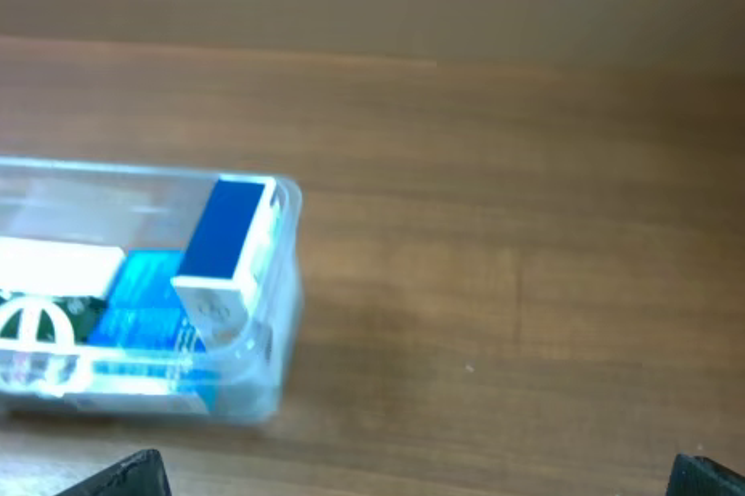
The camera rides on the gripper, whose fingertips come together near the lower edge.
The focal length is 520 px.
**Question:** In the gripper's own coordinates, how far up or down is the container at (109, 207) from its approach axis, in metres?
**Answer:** 0.034 m down

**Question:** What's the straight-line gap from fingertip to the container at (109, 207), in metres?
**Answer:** 0.383 m

